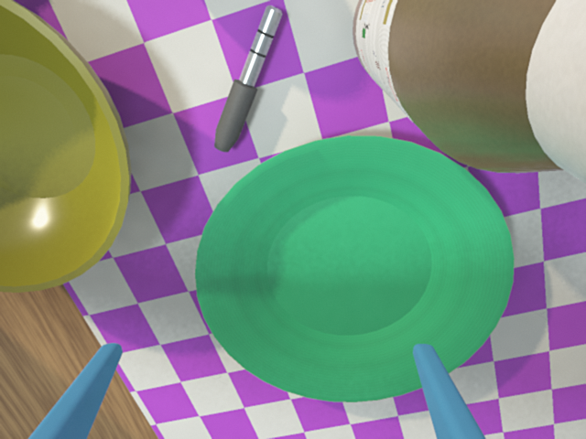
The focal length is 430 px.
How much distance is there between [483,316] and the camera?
20.1cm

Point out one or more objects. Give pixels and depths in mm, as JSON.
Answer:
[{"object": "plate", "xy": [353, 267], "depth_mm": 208}, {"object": "plug", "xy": [245, 84], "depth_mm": 169}, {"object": "bottle", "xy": [484, 77], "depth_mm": 60}]

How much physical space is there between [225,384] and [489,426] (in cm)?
15.7

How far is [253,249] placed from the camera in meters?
0.200

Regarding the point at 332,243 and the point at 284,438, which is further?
the point at 284,438

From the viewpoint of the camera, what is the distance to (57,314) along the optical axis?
234 millimetres

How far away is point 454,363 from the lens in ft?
0.694

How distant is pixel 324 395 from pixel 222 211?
0.113 m

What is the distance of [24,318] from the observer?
23.6cm

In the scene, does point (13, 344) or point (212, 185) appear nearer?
point (212, 185)

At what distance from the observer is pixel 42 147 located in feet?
0.614

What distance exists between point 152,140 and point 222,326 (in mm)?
92

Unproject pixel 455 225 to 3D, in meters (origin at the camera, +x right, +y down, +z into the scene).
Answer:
(0.070, 0.003, 0.188)

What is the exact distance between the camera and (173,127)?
186 mm

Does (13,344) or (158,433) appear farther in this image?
(158,433)

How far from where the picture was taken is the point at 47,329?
0.783 feet

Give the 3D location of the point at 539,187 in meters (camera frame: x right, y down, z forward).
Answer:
(0.109, -0.014, 0.191)
